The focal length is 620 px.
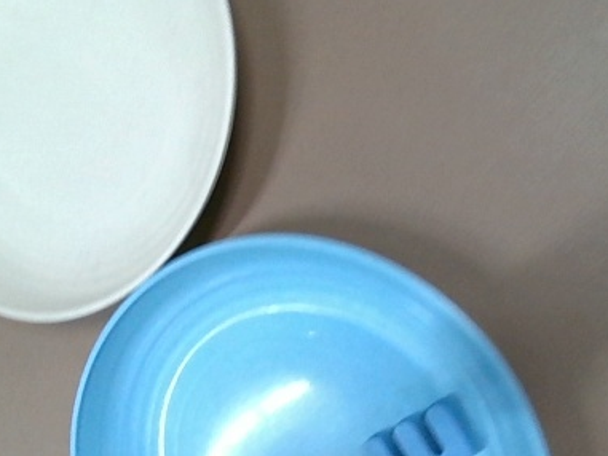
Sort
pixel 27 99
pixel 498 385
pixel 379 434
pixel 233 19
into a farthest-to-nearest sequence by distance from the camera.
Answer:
pixel 27 99
pixel 233 19
pixel 379 434
pixel 498 385

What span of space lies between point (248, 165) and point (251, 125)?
0.054 ft

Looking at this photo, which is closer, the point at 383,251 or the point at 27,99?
the point at 383,251

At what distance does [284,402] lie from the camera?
0.827 feet

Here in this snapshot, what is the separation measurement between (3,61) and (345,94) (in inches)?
6.76

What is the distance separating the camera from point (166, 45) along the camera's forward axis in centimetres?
27.0

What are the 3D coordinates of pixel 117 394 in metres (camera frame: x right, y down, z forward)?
(-0.082, 0.074, 0.266)

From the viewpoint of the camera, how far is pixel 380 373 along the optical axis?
23.6 centimetres

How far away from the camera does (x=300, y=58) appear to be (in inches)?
9.93

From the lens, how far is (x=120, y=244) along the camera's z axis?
275 mm

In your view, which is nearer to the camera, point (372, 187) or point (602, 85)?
point (602, 85)

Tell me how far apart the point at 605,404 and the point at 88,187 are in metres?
0.232

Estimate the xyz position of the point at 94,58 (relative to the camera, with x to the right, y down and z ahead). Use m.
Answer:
(-0.094, -0.076, 0.284)

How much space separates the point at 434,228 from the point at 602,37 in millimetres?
85

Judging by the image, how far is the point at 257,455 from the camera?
0.841 ft

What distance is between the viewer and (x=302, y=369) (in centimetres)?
24.9

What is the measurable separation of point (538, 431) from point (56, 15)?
0.880 feet

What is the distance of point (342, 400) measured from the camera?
24.3 centimetres

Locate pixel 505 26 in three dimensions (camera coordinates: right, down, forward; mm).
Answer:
(71, -71, 225)

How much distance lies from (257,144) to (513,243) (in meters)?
0.109

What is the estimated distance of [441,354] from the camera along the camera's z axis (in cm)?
22.3

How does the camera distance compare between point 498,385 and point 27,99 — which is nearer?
point 498,385

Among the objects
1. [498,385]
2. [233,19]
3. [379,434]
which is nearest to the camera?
[498,385]
